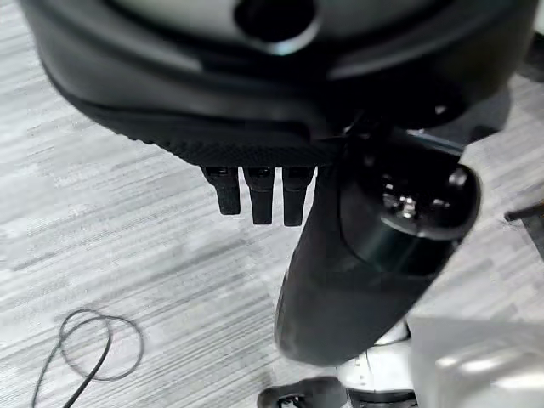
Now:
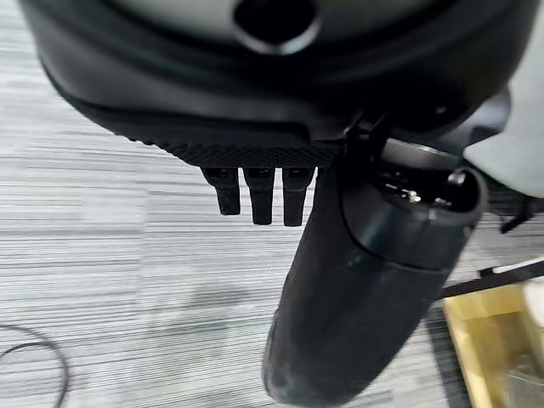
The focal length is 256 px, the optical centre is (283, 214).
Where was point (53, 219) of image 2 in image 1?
[165, 268]
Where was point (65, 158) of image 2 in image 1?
[140, 206]
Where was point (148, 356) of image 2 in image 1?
hidden
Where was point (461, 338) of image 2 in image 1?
out of view
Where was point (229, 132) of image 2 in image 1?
on the gripper
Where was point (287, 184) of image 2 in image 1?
on the gripper
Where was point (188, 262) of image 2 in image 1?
hidden
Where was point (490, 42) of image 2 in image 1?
on the gripper
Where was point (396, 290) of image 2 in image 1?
on the gripper
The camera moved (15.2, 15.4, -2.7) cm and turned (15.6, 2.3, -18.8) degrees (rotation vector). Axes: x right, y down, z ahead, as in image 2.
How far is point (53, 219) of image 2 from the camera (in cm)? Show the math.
Same point in image 1: (165, 268)
Lens distortion: small
Corrected for the turn = (165, 268) rotated by (-15.6, -2.3, 18.8) degrees = (118, 299)
Parallax in y = 299 − 219 = 80 px
Pixels from centre = 299 − 214 = 85 px
Depth = (focal length × move down − pixels from centre × move ahead) / parallax = (256 × 15.4 − 85 × (-2.7)) / 80 = (3942.4 − (-229.5)) / 80 = 4171.9 / 80 = 52.1 cm
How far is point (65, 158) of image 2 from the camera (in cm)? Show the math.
Same point in image 1: (140, 206)
Lens distortion: small
Corrected for the turn = (140, 206) rotated by (-15.6, -2.3, 18.8) degrees = (125, 227)
Parallax in y = 227 − 158 = 69 px
Pixels from centre = 227 − 214 = 13 px
Depth = (focal length × move down − pixels from centre × move ahead) / parallax = (256 × 15.4 − 13 × (-2.7)) / 69 = (3942.4 − (-35.1)) / 69 = 3977.5 / 69 = 57.6 cm
